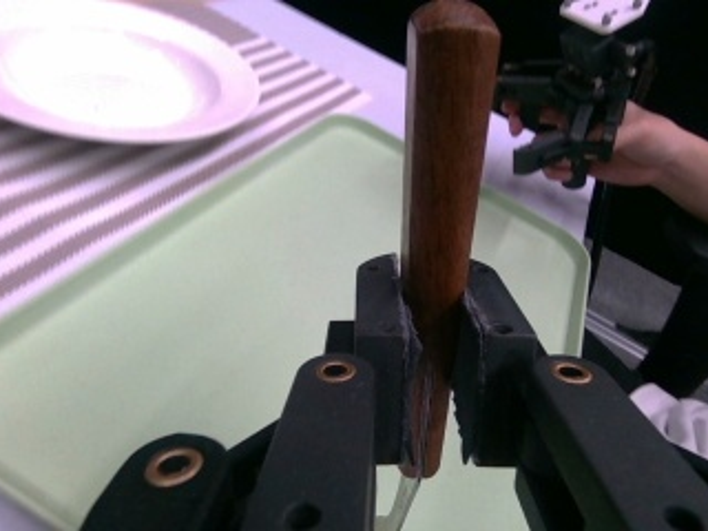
* **distance camera to the handle at (x=448, y=167):** 7.6 cm
* **deeper of the spot at (x=567, y=131) and the spot at (x=638, y=175):** the spot at (x=638, y=175)
* **3D dist the spot at (x=155, y=23) to the handle at (x=448, y=167):** 44.4 cm
